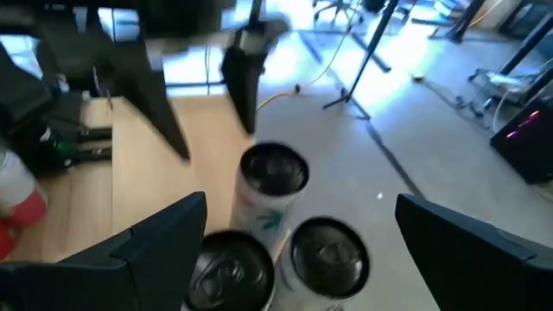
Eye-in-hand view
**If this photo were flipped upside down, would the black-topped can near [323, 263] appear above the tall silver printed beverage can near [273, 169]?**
Yes.

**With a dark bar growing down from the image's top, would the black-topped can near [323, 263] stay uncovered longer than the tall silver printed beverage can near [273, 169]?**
Yes.

